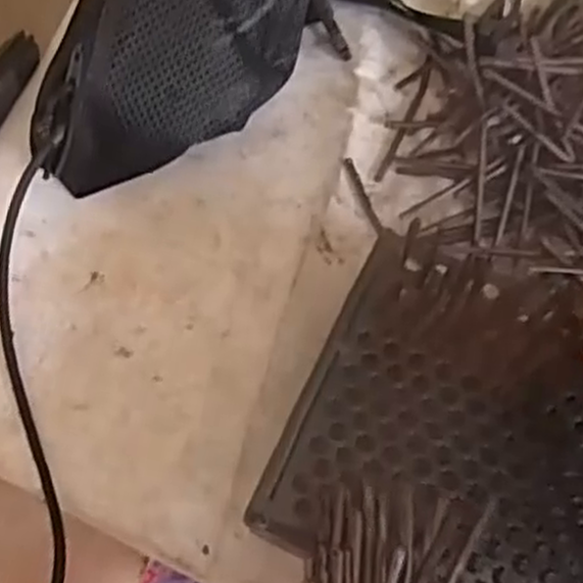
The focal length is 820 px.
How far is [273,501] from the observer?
0.338m

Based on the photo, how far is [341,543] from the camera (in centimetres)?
31.0

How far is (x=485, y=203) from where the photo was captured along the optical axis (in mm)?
466

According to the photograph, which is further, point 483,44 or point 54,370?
point 483,44

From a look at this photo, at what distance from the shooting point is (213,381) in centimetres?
42.4

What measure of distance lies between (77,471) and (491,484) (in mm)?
195

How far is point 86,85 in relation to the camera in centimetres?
40.1

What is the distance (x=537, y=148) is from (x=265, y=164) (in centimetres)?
15.1

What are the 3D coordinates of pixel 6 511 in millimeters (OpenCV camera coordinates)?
(-330, 254, 931)

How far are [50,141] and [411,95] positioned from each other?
21.6 cm

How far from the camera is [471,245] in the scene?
1.508 feet

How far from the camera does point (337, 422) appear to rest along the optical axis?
1.150ft

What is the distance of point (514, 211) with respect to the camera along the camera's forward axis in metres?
0.462

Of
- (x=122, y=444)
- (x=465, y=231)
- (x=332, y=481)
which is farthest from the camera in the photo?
(x=465, y=231)

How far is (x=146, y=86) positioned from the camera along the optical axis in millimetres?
414

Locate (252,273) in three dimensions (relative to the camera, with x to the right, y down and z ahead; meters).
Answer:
(-0.022, -0.010, 0.446)

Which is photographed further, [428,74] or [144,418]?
[428,74]

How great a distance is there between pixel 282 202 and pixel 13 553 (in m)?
0.657

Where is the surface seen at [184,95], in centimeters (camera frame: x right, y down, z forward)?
(-5.7, -10.3, 42.5)

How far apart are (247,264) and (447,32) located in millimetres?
196

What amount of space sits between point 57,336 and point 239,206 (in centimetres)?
12.3

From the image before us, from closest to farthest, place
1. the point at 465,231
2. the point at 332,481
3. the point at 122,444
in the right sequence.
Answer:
1. the point at 332,481
2. the point at 122,444
3. the point at 465,231

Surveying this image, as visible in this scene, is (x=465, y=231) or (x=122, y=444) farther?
(x=465, y=231)
